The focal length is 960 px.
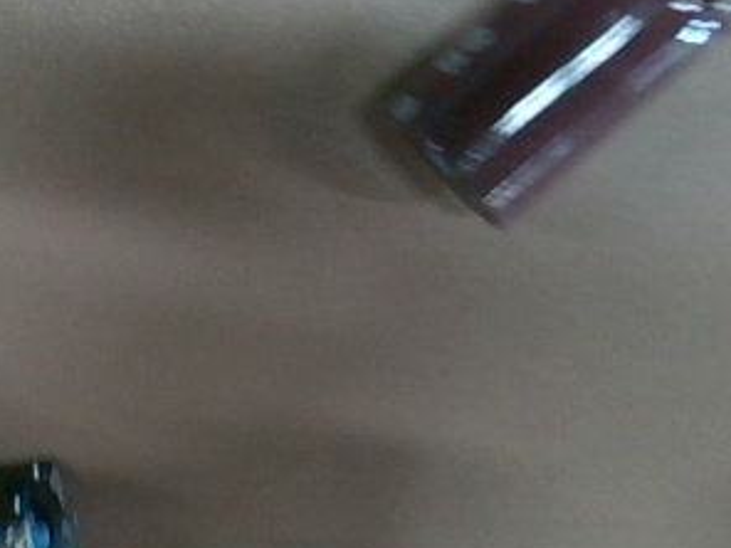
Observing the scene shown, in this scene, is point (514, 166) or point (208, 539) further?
point (208, 539)

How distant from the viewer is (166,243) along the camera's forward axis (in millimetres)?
188

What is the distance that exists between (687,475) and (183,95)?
13.3 centimetres

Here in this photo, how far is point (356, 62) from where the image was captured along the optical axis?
0.183 meters

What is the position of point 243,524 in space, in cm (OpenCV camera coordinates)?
(-2.7, 5.5, 20.8)

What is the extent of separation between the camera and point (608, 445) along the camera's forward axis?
0.211m

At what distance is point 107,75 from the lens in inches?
7.02

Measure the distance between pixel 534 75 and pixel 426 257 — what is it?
4.5 centimetres

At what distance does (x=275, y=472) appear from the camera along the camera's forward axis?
8.06 inches

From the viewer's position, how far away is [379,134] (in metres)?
0.187

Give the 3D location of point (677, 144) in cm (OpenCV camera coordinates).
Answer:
(5.9, -2.5, 19.5)

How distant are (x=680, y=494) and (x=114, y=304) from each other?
0.128 meters

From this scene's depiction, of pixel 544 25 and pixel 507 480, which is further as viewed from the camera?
pixel 507 480

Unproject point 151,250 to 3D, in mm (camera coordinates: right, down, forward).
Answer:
(-43, -5, 188)

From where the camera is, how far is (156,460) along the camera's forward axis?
0.201 m

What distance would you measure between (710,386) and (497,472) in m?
0.047

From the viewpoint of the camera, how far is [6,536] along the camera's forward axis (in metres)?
0.176

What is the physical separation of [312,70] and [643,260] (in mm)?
76

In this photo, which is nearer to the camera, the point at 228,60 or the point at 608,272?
the point at 228,60

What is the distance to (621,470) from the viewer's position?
21.3 centimetres
